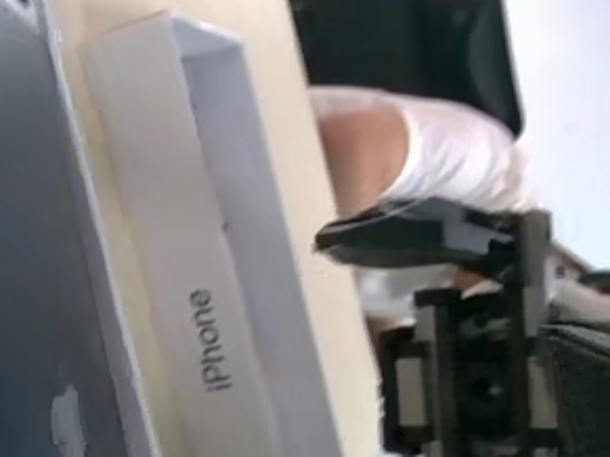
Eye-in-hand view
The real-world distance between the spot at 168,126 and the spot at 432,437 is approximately 5 in.
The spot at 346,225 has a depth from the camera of 8 in.
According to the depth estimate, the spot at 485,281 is 10 in from the camera.
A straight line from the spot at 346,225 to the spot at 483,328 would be 2 in long.
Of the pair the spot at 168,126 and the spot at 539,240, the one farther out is the spot at 168,126.
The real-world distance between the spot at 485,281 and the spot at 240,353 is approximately 3 in.
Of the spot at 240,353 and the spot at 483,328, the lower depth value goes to the spot at 483,328.
